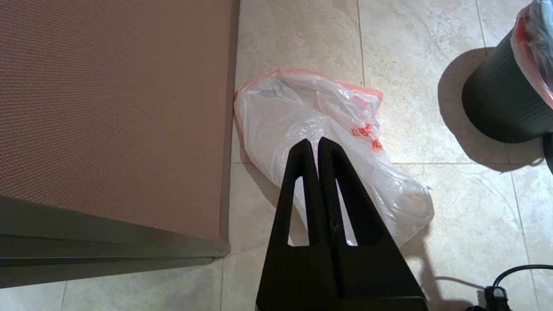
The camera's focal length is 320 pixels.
Question: Find the distance between point x=224, y=245 and point x=136, y=71. (in inches)
Answer: 14.5

Question: Could you estimate how far point x=142, y=91 is from the camera? (in inches)
Answer: 12.5

Question: From where this photo was taken, how far away is point x=162, y=122? (in inches)
Answer: 14.1

